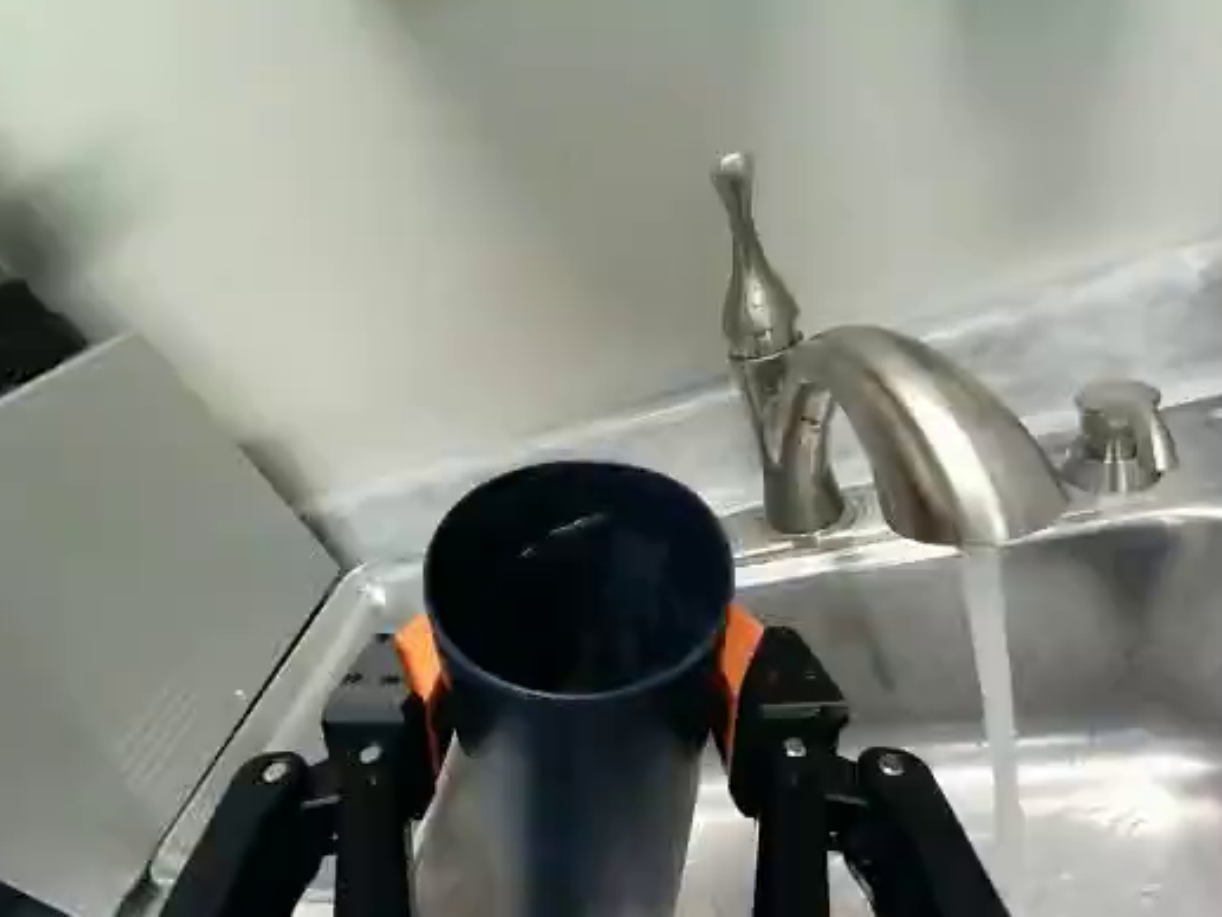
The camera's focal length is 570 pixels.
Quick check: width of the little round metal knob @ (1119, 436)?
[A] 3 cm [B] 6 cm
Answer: [B]
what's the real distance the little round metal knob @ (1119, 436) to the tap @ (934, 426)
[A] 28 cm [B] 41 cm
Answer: [A]
